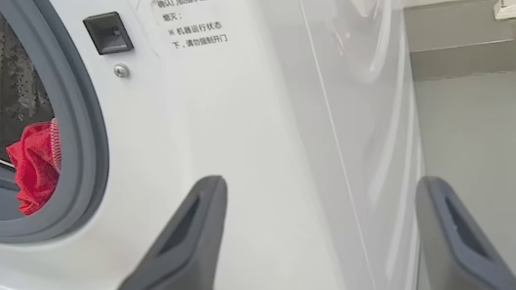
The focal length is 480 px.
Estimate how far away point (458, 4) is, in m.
1.01
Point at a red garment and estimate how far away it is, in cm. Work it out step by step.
Location: (35, 153)
Edges: (30, 124), (42, 205)
Apparent size = √((42 − 30)² + (205 − 124)²) = 82 px
Actual size ≈ 6.1 cm
Depth = focal length × actual size / apparent size = 480 × 6.1 / 82 = 35.7 cm
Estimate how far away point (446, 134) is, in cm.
83.2
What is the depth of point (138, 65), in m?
0.25
